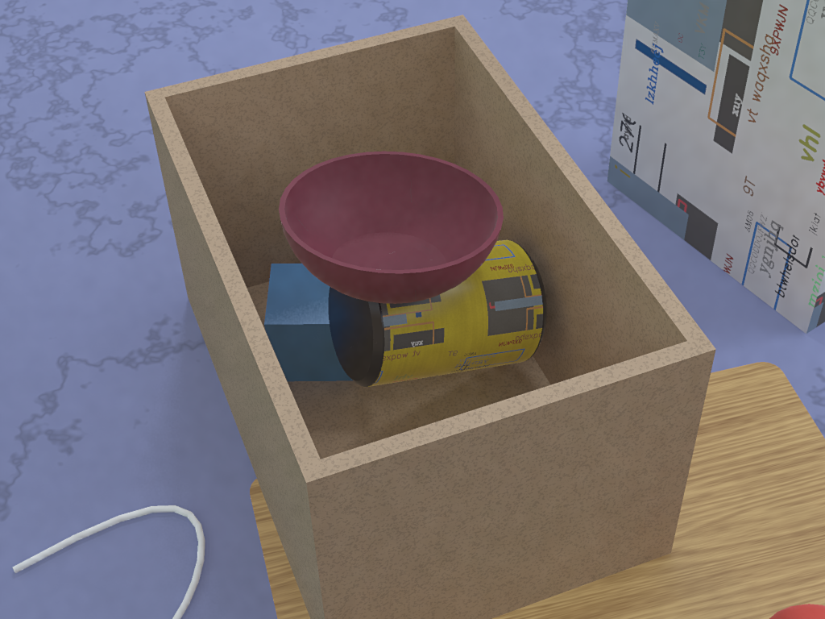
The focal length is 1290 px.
How far off is the block located at (300, 325) from the can located at (445, 325) in meters?
Answer:
0.102
how far is the bowl located at (390, 224) from the point at (448, 204) in real life
(in meters)
Answer:
0.035
is the point at (461, 298) nearer to camera compared to the point at (670, 83)
Write 1 for yes and 0 for no.
Answer:
1
what is distance of the can located at (445, 325) to the camera
(in meters)
Answer:
0.716
How far is the point at (135, 156) located from the point at (461, 298) in meters?
Answer:
0.363
